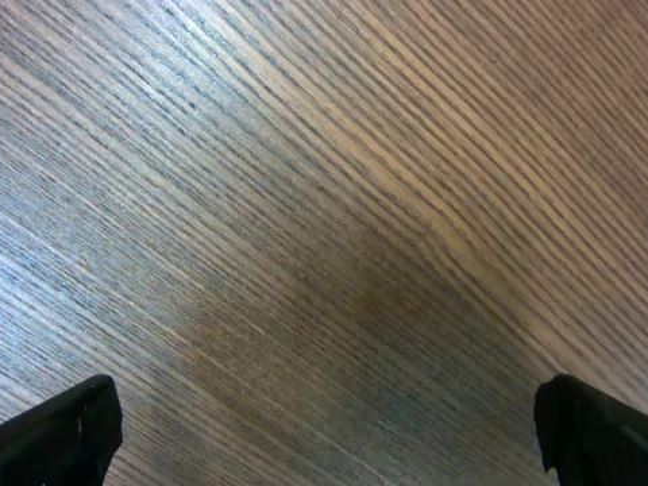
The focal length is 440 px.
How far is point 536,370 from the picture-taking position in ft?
0.416

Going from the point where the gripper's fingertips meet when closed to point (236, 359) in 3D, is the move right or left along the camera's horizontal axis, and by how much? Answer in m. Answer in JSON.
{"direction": "left", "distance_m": 0.026}

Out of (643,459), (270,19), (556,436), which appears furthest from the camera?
(270,19)

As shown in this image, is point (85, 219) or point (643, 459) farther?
point (85, 219)

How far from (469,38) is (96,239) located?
11.2cm

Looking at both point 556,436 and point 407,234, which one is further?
point 407,234

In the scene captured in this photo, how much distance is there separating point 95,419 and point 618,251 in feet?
0.458

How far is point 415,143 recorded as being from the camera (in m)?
0.118

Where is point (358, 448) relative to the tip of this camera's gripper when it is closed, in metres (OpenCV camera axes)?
(0.008, 0.026, 0.032)

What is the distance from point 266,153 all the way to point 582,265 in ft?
0.312

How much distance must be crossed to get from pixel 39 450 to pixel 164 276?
0.176 ft

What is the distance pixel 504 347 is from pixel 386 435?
43mm

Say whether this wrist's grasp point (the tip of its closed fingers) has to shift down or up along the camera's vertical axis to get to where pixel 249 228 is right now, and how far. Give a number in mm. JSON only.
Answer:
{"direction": "up", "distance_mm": 38}

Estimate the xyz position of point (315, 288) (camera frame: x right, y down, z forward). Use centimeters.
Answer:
(-0.2, 1.2, 12.1)

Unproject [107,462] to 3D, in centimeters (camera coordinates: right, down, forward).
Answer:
(-4.5, 4.6, 9.2)

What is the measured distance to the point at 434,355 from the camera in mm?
125

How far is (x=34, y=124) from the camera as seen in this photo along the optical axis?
113 millimetres

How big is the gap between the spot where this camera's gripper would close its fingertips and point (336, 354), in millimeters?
28

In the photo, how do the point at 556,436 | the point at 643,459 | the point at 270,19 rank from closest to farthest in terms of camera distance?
the point at 643,459 → the point at 556,436 → the point at 270,19

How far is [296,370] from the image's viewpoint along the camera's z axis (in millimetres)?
123

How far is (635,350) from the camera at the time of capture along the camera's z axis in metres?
0.128

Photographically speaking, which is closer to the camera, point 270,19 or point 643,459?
point 643,459

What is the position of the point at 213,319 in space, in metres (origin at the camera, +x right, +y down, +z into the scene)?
(-0.030, 0.021, 0.121)

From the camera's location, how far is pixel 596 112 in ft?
0.390

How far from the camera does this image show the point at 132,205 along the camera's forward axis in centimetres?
11.6

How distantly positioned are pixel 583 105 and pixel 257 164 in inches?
3.59

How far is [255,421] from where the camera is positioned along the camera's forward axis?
124 mm
